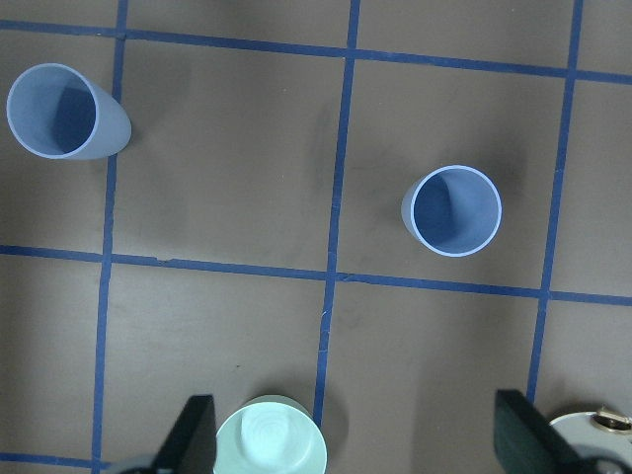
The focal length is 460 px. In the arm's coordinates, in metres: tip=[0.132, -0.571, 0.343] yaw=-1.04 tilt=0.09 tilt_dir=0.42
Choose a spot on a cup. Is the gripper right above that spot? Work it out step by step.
Cup: at (62, 116)
Going straight down, the gripper lands at: (327, 284)
Gap right in the picture ≈ -0.257 m
Gap up in the picture ≈ 0.177 m
Picture right, in the arm's axes = (cos(yaw), sin(yaw)) = (cos(-1.04), sin(-1.04)) = (0.506, -0.862)
Picture up, in the arm's axes = (-sin(yaw), cos(yaw)) = (0.862, 0.506)
Move = gap right × picture right + gap up × picture up = -0.257 × (0.506, -0.862) + 0.177 × (0.862, 0.506) = (0.023, 0.311) m
New position = tip + move = (0.132, -0.571) + (0.023, 0.311) = (0.155, -0.260) m
Length of the move = √(0.023² + 0.311²) = 0.312 m
Lined up (within 0.02 m)? 0.312 ≥ 0.02, so no
